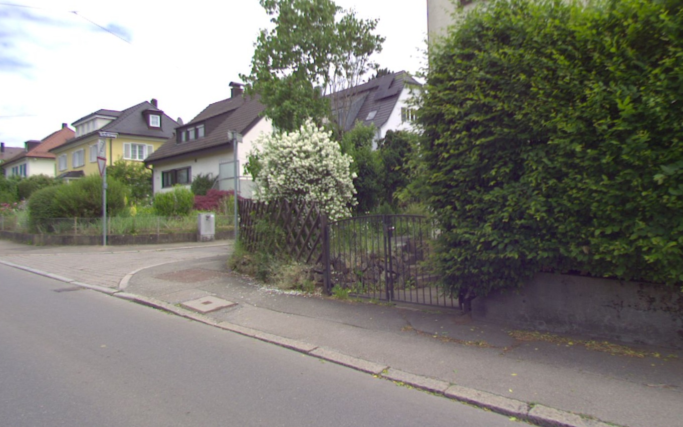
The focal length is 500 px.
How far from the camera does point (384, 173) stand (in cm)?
1394

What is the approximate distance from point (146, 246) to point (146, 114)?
29.6m

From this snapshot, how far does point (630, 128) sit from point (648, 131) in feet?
0.55

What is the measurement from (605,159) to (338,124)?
882cm

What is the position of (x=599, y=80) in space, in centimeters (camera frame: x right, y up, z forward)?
(238, 119, 437)

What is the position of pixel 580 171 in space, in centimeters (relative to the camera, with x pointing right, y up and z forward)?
(226, 39, 453)

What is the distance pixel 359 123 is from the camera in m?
12.3

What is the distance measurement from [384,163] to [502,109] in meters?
9.60

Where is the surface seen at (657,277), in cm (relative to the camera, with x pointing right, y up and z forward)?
(285, -56, 431)

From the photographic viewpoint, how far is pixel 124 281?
10961 millimetres

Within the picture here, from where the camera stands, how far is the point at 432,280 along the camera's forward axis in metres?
10.1

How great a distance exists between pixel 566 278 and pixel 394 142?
1033 centimetres

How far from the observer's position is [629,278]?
14.6 feet

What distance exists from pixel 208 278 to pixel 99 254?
9.39m

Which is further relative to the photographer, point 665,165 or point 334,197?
point 334,197

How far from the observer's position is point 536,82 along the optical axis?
15.8ft

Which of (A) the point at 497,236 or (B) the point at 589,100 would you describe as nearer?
(B) the point at 589,100

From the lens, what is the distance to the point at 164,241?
766 inches

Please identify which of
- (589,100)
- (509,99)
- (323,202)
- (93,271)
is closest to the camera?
(589,100)

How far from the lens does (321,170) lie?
8282mm

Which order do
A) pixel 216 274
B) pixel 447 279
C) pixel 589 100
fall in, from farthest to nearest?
pixel 216 274
pixel 447 279
pixel 589 100

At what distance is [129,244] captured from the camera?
19.0m

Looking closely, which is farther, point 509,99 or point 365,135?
point 365,135
